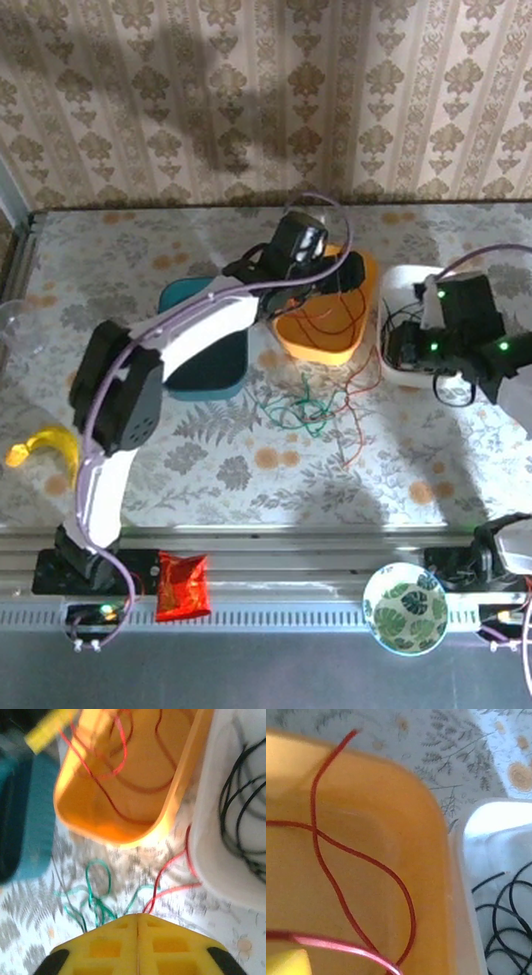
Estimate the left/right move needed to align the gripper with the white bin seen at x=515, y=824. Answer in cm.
right 8cm

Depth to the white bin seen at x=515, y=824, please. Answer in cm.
31cm

